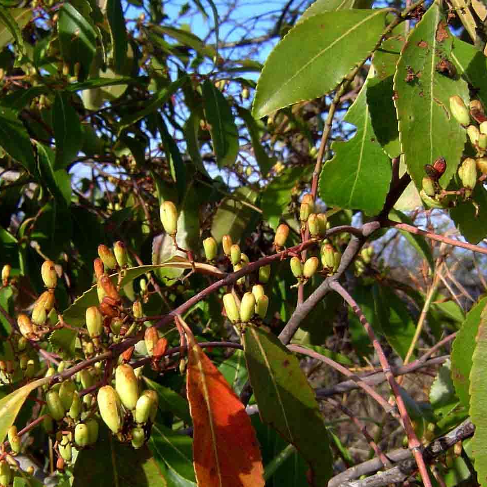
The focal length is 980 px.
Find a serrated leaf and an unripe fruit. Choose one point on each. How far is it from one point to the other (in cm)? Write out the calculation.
Serrated leaf: pixel (225, 469), depth ≈ 24.5 cm
Unripe fruit: pixel (109, 407), depth ≈ 24.3 cm
Gap across the image ≈ 3.3 cm
Depth gap = 24.5 - 24.3 = 0.2 cm
Distance = √(gap across the image² + depth gap²) = √(3.3² + 0.2²) = 3.3 cm
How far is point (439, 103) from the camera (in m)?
0.272
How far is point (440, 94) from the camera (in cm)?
27.3
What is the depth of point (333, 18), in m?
0.289
